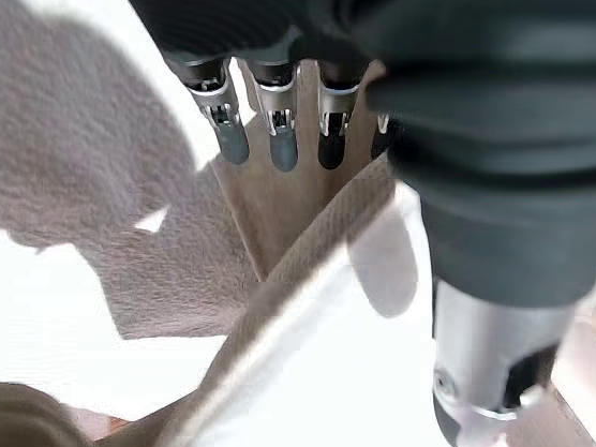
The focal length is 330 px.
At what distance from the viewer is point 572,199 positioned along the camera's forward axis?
0.063 meters

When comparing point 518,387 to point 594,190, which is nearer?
point 594,190

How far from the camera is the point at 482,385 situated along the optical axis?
10.4cm

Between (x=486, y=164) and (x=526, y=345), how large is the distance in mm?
57

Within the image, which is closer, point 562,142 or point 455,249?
point 562,142

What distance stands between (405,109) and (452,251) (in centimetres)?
3.7

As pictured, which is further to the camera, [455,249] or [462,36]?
[455,249]

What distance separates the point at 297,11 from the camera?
0.236ft

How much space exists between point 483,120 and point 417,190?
22mm

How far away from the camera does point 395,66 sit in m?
0.068

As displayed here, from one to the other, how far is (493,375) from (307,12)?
108 millimetres

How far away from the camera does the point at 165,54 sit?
0.314 feet

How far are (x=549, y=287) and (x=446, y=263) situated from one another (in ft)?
0.078

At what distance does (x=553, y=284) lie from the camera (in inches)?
3.22

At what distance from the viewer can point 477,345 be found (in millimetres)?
94

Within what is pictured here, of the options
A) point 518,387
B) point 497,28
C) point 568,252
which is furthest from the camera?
point 518,387

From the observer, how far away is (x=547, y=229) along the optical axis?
68 millimetres

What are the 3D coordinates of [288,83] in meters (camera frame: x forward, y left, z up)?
(0.142, 0.004, 0.057)

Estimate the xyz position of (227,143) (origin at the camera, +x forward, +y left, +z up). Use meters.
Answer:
(0.156, 0.032, 0.036)

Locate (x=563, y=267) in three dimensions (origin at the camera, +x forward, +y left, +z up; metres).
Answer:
(0.078, -0.061, -0.010)

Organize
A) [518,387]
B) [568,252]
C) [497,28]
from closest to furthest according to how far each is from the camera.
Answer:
[497,28] < [568,252] < [518,387]

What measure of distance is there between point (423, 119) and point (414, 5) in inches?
0.72

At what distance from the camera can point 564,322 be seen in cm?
9.2
